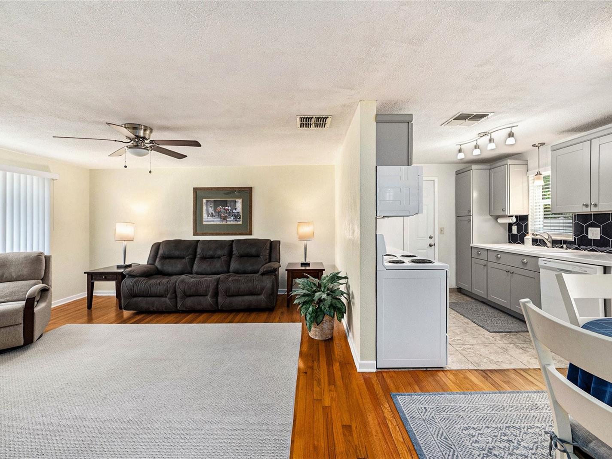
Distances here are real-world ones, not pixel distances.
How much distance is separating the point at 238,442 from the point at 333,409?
2.15 feet

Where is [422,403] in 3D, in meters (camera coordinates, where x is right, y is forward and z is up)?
(0.83, 2.01, -1.24)

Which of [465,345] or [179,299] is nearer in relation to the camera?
[465,345]

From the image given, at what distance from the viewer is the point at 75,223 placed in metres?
5.12

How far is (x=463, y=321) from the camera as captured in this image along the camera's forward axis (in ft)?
12.1

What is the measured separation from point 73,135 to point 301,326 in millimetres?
3599

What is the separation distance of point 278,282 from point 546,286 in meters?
3.81

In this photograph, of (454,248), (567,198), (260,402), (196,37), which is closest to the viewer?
(196,37)

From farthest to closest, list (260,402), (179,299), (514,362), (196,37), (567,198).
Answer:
(179,299) > (567,198) > (514,362) > (260,402) > (196,37)

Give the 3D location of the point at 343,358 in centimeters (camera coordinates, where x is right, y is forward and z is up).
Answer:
(36, 272, -124)

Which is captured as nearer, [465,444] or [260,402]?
[465,444]

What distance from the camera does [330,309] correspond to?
300 cm

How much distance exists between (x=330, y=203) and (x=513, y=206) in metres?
2.89

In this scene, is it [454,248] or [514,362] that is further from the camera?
[454,248]

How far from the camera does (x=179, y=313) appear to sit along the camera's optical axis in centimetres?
424

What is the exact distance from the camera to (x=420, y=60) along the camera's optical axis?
1837mm

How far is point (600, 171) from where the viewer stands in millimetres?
2904

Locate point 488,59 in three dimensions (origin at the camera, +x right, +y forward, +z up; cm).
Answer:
(119, 183, 111)

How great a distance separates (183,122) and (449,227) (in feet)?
15.4

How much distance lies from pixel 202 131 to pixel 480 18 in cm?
282

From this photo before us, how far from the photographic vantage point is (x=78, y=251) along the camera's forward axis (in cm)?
520

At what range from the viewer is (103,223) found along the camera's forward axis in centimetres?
546

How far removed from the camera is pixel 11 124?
302cm
